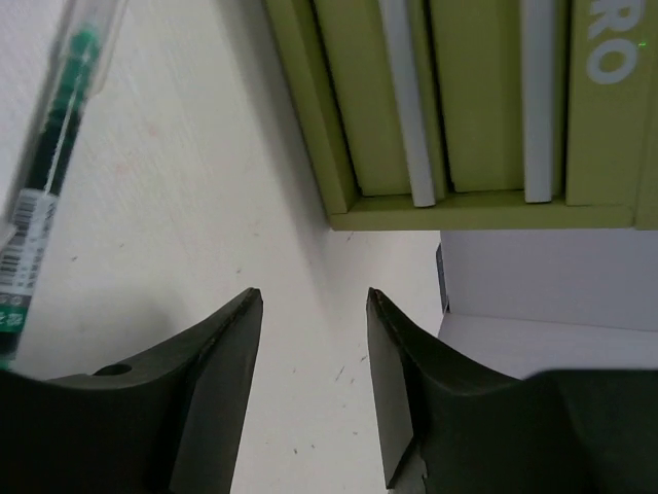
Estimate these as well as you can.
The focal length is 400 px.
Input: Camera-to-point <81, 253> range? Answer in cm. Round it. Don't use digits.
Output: Thirteen centimetres
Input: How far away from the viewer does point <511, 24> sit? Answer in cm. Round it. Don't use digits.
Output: Eighteen centimetres
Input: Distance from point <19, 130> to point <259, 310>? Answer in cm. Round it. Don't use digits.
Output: Nine centimetres
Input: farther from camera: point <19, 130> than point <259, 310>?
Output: Nope
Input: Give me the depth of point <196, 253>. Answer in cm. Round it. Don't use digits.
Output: Eighteen centimetres
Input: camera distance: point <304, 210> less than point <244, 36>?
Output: Nope
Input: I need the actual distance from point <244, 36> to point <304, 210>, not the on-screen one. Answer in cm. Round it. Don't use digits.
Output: Ten centimetres
